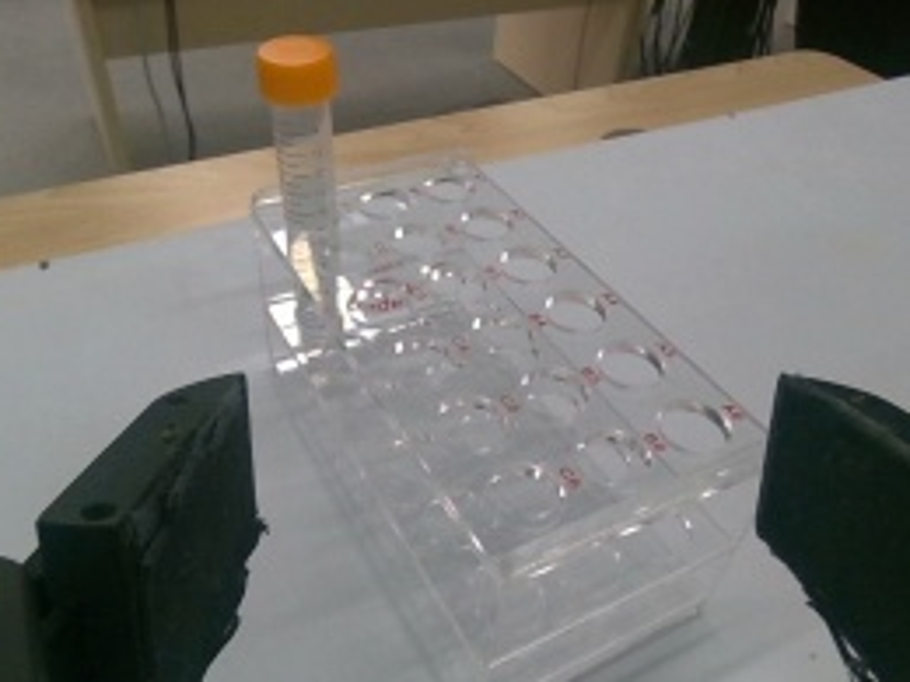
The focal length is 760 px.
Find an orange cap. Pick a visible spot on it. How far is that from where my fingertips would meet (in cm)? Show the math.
Where the fingertips would meet: pixel (494, 462), depth ~ 11.4 cm
Orange cap: pixel (292, 61), depth ~ 19.4 cm
Forward = object depth - fingertip depth = 19.4 - 11.4 = 8.0 cm
Right of the fingertips ~ -4.5 cm
Down from the fingertips ~ -9.8 cm
Distance = sqrt(forward**2 + right**2 + down**2) = sqrt(8.0**2 + (-4.5)**2 + (-9.8)**2) = 13.4 cm
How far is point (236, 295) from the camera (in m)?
0.32
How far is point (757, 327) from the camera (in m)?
0.32
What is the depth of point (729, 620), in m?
0.22
